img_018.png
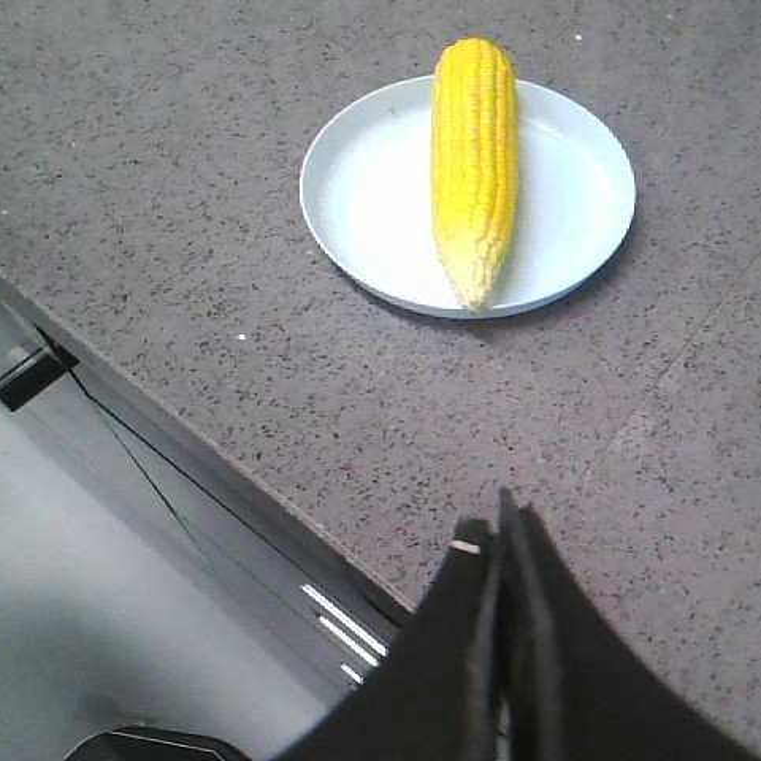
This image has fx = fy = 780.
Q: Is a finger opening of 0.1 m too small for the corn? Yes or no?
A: no
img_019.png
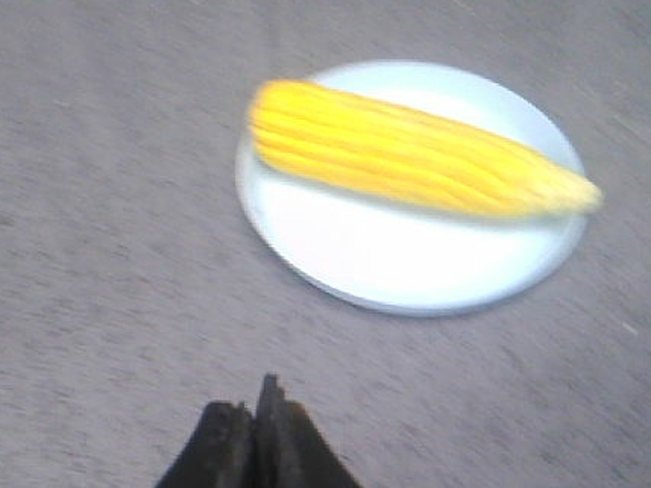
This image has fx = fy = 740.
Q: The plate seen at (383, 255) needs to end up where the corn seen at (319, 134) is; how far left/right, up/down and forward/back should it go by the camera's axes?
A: 0.034 m to the left; 0.064 m up; 0.001 m forward
